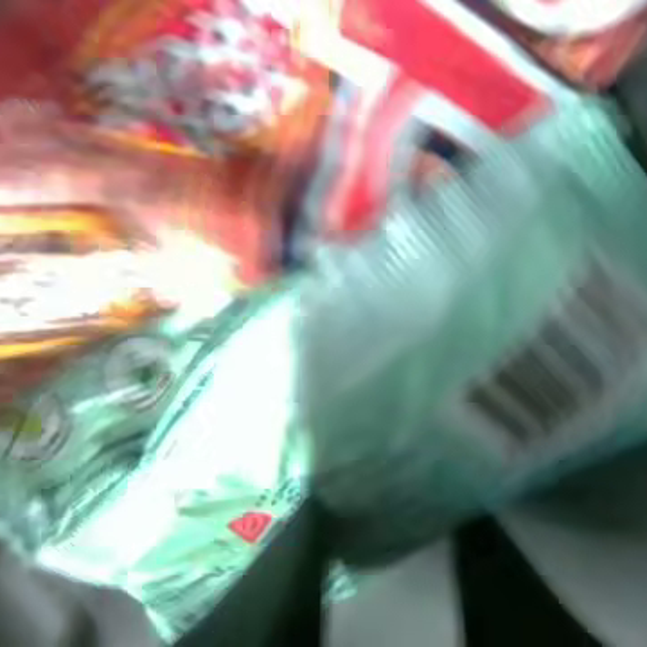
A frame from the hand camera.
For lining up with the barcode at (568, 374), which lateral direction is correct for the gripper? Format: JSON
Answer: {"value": "right"}
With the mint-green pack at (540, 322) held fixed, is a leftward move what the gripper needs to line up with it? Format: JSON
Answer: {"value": false}
